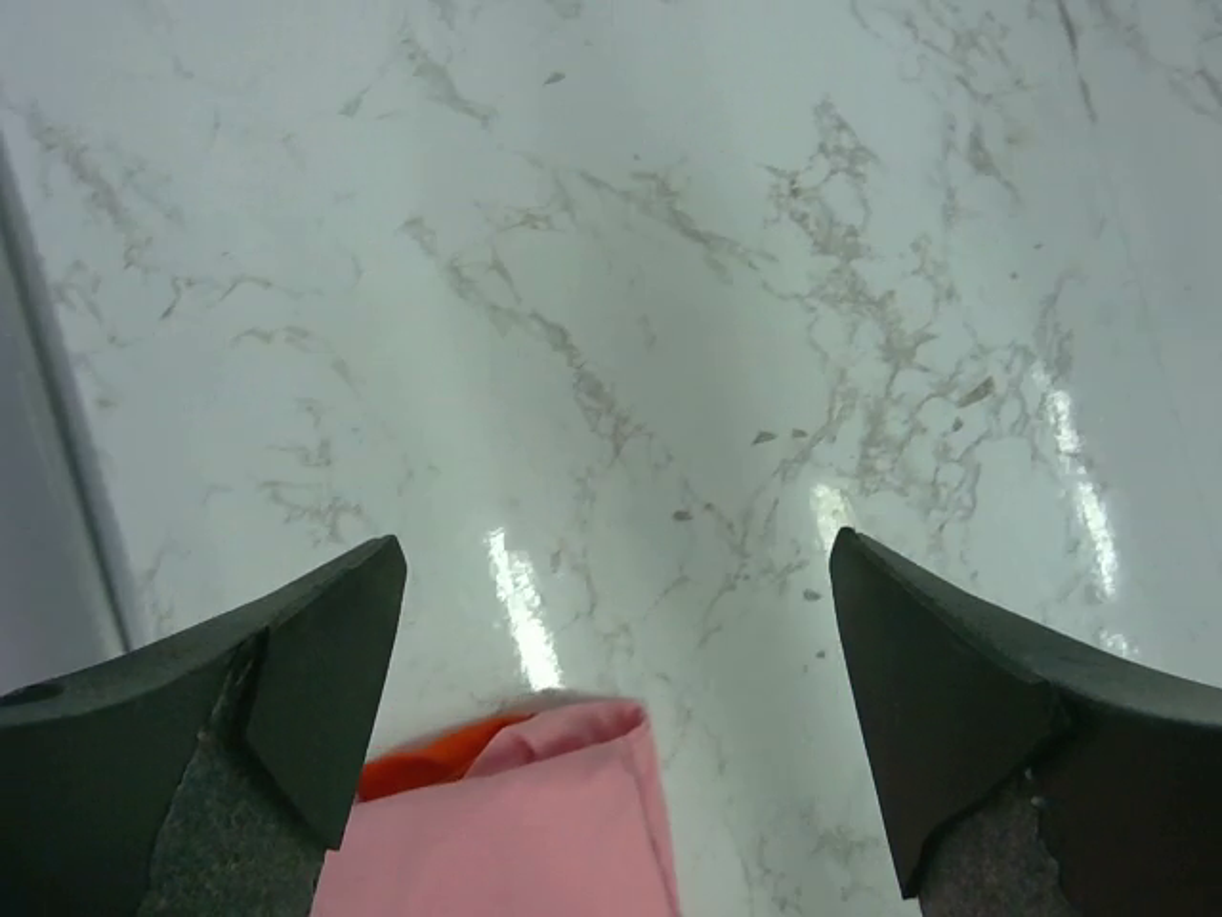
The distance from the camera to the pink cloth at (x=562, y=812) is 362 millimetres.
